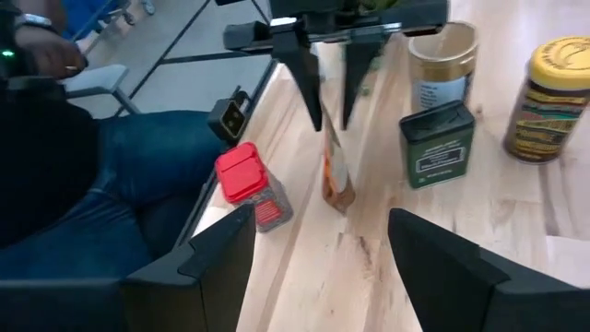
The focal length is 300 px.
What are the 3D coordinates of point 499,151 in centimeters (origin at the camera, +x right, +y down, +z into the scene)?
(20.9, -1.7, 30.7)

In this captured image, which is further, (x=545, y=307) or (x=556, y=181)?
(x=556, y=181)

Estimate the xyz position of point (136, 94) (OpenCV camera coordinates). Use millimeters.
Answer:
(-1182, -548, 2202)

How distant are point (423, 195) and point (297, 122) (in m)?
0.202

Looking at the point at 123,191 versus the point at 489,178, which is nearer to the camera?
the point at 489,178

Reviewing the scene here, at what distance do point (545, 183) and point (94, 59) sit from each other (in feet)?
11.751

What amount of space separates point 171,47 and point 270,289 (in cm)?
267.6

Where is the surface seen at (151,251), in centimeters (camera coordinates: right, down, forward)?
(-36.5, 20.8, 75.0)

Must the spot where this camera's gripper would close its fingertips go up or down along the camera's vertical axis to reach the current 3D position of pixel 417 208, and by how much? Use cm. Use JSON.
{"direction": "down", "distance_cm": 2.2}

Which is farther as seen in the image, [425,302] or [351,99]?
[351,99]

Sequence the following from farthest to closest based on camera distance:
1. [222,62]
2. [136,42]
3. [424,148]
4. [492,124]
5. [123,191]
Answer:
[136,42], [222,62], [123,191], [492,124], [424,148]

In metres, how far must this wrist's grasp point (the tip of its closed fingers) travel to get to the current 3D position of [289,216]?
0.234

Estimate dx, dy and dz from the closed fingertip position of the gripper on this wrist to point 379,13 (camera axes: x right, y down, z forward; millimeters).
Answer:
(53, -138, 121)

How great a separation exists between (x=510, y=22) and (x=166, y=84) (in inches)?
85.52

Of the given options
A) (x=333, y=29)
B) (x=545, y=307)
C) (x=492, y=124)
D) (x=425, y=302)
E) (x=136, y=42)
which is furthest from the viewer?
(x=136, y=42)

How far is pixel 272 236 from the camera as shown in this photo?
34.0cm

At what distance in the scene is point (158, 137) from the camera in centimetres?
73.4

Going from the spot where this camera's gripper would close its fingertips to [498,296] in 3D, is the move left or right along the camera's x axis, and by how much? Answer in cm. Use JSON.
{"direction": "right", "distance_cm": 2.9}

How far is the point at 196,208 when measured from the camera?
1.321 feet

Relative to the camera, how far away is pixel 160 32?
2.752 metres

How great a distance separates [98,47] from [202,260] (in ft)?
12.211

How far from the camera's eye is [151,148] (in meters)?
0.723

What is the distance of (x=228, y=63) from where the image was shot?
2031mm

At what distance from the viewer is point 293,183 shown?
0.372 meters

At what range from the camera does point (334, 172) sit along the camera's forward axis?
270mm

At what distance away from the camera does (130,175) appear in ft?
2.333
